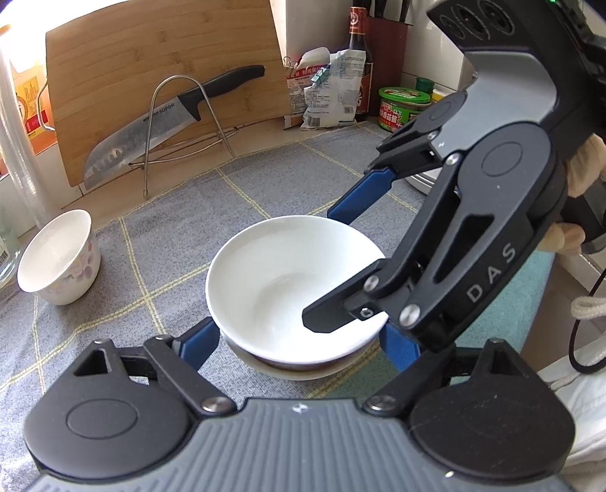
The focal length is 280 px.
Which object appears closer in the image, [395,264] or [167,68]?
[395,264]

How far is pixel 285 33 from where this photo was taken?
421 millimetres

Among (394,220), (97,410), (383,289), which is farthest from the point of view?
(394,220)

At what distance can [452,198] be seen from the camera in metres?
0.097

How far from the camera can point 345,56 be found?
0.410 meters

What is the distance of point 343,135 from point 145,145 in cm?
32.7

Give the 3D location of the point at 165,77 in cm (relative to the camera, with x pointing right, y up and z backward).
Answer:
(-18.3, 24.0, -29.8)

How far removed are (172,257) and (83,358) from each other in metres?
0.212

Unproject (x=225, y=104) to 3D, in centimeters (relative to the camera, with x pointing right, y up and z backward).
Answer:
(-10.7, 21.4, -35.5)

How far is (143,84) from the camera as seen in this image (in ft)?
0.938

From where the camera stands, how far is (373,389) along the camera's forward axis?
18.5 cm

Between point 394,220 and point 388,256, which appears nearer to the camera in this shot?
point 388,256

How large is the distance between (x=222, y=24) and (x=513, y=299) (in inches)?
20.41

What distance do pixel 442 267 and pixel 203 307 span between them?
20.5 cm

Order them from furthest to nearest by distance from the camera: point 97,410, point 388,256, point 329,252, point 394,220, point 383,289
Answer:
point 394,220, point 388,256, point 329,252, point 383,289, point 97,410

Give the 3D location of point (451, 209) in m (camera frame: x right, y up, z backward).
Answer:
(0.059, 0.017, -0.098)

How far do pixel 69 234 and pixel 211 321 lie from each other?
0.254m

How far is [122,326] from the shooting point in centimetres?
21.3

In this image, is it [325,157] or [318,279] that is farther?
[325,157]

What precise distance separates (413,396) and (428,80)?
610 millimetres

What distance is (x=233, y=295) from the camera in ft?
0.551

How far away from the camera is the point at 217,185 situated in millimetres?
357

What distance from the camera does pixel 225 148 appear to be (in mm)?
433
